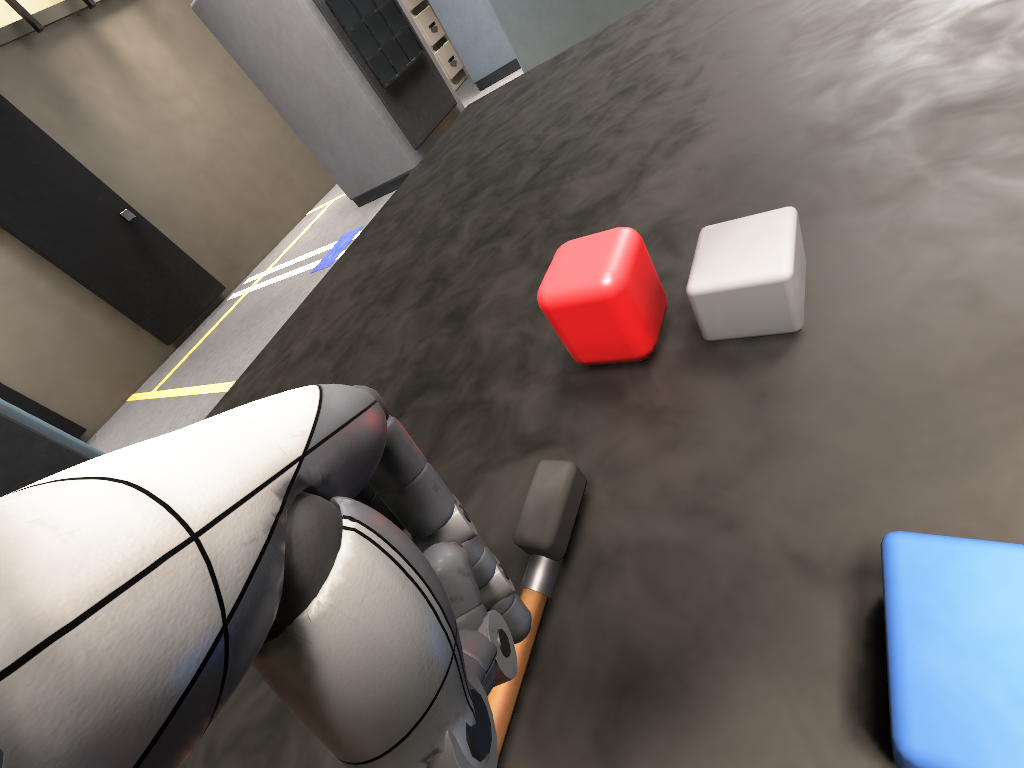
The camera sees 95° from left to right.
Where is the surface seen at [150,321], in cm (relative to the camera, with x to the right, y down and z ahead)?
(-415.9, -71.9, 542.6)

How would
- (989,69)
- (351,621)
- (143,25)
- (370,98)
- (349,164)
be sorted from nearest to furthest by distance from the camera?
(351,621) < (989,69) < (370,98) < (349,164) < (143,25)

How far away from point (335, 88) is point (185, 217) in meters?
2.954

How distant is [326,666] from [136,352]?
685.6 centimetres

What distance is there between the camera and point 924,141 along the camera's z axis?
37.1 centimetres

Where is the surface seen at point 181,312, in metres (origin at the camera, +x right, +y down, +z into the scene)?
(-3.976, -0.860, 5.674)

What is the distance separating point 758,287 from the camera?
0.298 m

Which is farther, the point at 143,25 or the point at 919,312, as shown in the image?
the point at 143,25

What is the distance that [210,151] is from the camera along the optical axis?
20.118ft

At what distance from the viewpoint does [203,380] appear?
4.222m

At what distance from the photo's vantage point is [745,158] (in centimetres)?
48.4

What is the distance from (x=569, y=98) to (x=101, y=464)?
1.064 meters

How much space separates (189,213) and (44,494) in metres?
7.396

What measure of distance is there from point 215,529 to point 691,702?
23.9 cm

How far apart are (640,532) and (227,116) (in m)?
8.062

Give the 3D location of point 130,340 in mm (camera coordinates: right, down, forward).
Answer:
(-4349, -496, 5376)

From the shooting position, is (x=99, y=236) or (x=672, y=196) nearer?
(x=672, y=196)

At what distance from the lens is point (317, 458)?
0.090 meters

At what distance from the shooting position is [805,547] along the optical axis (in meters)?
0.237

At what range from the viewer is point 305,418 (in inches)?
3.80

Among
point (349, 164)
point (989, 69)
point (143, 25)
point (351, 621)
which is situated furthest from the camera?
point (143, 25)

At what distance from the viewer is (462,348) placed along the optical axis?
0.535m

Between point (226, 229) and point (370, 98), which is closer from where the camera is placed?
point (370, 98)
